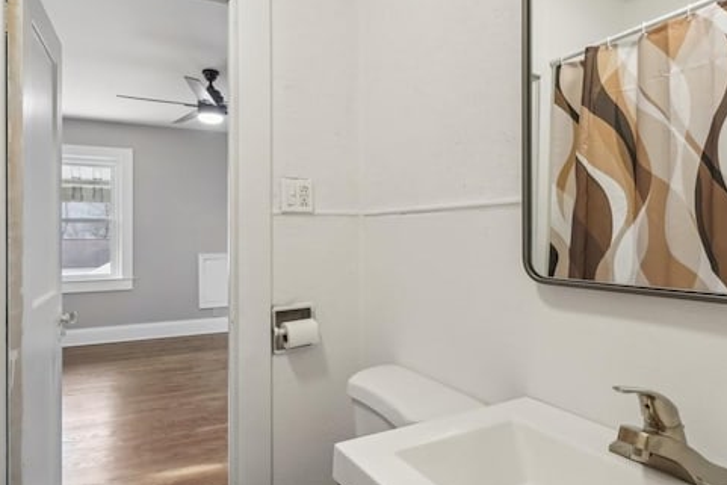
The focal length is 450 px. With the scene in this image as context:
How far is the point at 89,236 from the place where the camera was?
181 inches

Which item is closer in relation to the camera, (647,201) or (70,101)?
(647,201)

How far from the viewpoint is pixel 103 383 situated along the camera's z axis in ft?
11.4

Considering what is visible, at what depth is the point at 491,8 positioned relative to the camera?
102 centimetres

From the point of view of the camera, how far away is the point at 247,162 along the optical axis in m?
1.27

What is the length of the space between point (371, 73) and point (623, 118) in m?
0.85

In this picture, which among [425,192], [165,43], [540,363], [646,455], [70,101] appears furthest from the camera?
[70,101]

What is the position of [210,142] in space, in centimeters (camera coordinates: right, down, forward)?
(-178, -116, 508)

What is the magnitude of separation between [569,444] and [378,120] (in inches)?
39.8

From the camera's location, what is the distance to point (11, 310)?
1067mm

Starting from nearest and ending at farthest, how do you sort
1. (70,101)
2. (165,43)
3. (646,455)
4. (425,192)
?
(646,455) → (425,192) → (165,43) → (70,101)

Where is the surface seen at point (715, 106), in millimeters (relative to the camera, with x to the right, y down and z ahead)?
(504, -196, 657)

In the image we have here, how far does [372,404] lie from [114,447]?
210 centimetres

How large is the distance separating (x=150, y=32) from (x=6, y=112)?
181 cm

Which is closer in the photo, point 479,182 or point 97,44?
point 479,182

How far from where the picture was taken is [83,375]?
3630 mm

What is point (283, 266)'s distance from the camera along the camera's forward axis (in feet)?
4.43

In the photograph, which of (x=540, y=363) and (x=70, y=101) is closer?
(x=540, y=363)

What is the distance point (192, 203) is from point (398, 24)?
4.26 metres

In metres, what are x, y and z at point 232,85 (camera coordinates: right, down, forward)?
(-0.39, -0.46, 1.28)

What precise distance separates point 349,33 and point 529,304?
1053mm

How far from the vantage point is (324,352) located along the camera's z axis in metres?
1.44

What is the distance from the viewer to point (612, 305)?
80 cm
